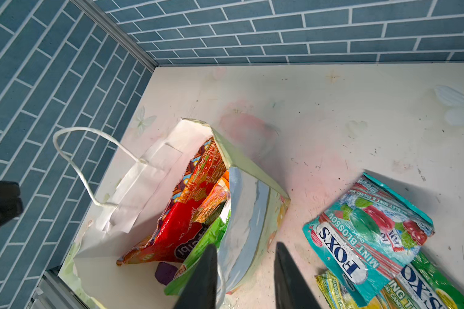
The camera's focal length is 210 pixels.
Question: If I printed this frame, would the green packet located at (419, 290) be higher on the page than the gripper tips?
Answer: no

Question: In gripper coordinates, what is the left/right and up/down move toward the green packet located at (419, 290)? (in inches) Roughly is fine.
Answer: right: 10 in, then down: 9 in

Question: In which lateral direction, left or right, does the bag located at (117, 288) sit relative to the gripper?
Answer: left

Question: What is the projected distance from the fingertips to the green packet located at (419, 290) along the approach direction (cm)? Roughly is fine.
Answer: 11 cm

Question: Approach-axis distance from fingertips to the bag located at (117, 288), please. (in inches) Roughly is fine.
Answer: 3 in

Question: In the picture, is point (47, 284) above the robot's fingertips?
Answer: no

